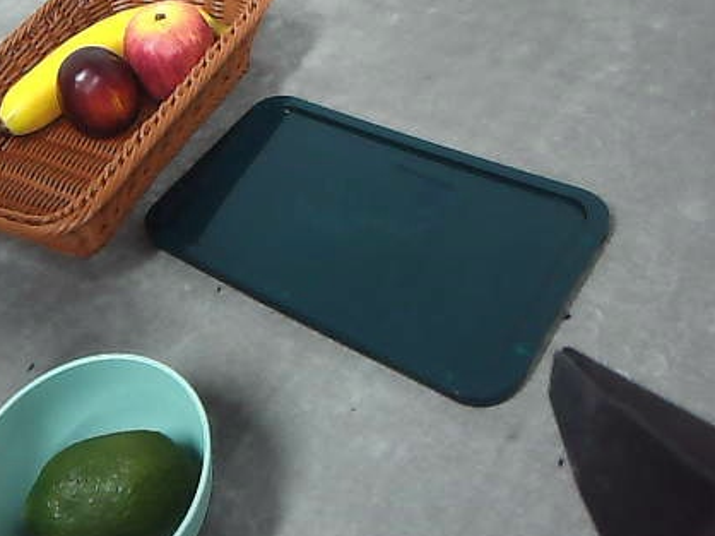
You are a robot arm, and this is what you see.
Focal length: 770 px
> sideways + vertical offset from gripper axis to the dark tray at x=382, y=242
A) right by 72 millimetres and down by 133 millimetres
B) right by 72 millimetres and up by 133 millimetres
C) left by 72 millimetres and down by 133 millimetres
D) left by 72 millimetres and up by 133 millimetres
A
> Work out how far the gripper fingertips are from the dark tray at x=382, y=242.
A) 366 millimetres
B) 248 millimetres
A
